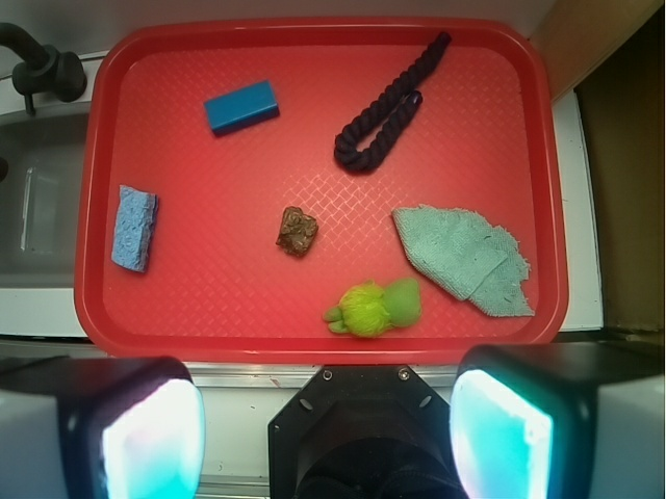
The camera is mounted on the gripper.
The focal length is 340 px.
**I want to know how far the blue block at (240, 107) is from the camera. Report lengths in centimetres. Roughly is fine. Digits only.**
30

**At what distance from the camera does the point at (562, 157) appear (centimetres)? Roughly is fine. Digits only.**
30

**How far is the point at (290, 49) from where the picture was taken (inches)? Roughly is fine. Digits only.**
12

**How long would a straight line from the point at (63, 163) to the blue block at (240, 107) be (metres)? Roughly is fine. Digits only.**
0.18

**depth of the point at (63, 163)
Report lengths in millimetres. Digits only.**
315

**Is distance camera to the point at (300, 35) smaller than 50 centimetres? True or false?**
true

